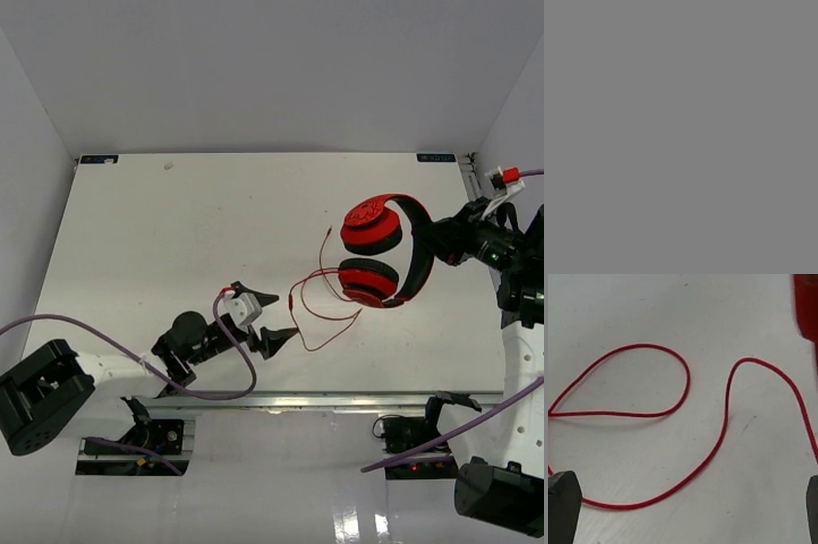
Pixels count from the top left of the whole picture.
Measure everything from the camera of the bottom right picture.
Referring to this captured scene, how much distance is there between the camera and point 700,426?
364 mm

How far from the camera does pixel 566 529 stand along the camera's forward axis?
0.142 meters

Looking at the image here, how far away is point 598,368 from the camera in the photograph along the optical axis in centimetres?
41.5

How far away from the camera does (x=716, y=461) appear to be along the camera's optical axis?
33.9cm

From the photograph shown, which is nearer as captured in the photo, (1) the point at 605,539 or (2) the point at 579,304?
(1) the point at 605,539

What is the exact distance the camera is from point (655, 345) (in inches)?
17.06

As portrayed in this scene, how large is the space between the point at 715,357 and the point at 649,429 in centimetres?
10.1

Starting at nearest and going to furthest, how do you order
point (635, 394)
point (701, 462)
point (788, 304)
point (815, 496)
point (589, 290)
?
point (815, 496), point (701, 462), point (635, 394), point (788, 304), point (589, 290)

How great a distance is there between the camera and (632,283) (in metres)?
0.510

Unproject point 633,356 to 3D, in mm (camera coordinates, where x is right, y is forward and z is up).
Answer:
(-44, 426, 47)

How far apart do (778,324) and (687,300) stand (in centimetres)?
9.8

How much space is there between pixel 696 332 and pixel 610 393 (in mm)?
109

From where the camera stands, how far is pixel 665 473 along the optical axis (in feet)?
1.094

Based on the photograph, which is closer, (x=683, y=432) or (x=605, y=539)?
(x=605, y=539)

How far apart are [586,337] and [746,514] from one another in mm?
236

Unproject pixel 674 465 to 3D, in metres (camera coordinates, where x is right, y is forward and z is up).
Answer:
(-0.006, 0.338, -0.041)

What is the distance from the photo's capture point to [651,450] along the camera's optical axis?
0.349m

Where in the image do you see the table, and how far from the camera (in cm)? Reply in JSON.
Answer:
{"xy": [648, 369], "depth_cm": 41.2}
